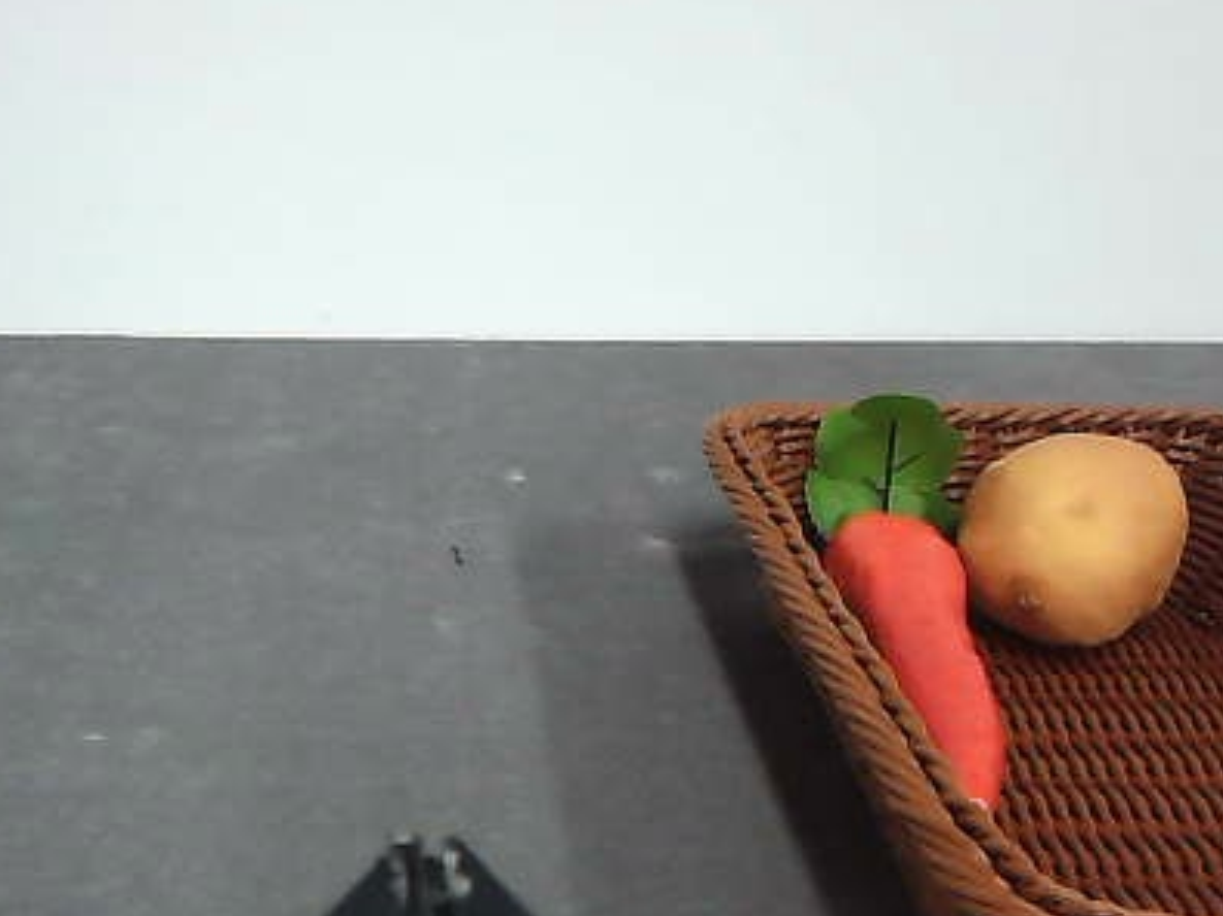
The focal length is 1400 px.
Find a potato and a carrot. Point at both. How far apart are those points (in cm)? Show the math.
Potato: at (1075, 524), depth ≈ 41.3 cm
Carrot: at (896, 570), depth ≈ 41.4 cm
Gap in the image plane ≈ 5.4 cm
Depth gap = 41.4 − 41.3 = 0.1 cm
Straight-line distance = √(gap in the image plane² + depth gap²) = √(5.4² + 0.1²) = 5.4 cm
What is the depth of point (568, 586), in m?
0.50
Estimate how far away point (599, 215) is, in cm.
73.1
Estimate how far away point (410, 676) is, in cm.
44.1
